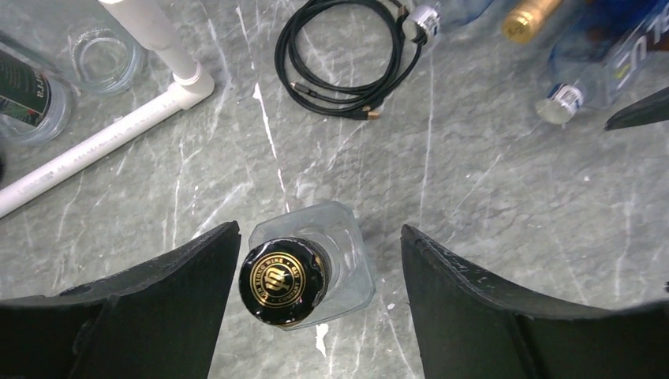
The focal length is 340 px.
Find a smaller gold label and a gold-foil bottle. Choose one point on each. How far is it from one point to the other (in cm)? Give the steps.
Smaller gold label: at (277, 272), depth: about 11.0 cm
Gold-foil bottle: at (525, 19), depth: about 26.8 cm
Offset across the image: about 23.6 cm
Depth offset = 26.8 - 11.0 = 15.8 cm
Total distance = sqrt(offset across the image^2 + depth offset^2) = sqrt(23.6^2 + 15.8^2) = 28.4 cm
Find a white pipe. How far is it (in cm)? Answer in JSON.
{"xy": [20, 189], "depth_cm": 38.7}
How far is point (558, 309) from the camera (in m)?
0.063
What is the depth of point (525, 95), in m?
0.405
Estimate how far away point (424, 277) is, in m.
0.112
